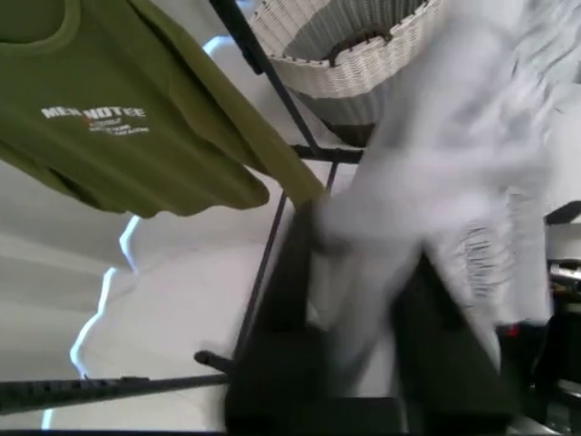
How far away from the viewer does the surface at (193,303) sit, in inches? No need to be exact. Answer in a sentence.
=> The estimated depth of the surface at (193,303) from the camera is 51 in.
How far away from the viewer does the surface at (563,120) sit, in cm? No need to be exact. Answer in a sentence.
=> Seen from the camera, the surface at (563,120) lies at a depth of 108 cm.
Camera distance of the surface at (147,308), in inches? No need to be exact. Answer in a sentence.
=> Seen from the camera, the surface at (147,308) lies at a depth of 53 in.
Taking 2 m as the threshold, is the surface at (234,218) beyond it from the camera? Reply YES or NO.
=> NO
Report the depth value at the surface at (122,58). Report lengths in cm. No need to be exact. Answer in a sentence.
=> In this image, the depth of the surface at (122,58) is roughly 46 cm.
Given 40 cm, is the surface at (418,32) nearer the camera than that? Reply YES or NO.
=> NO
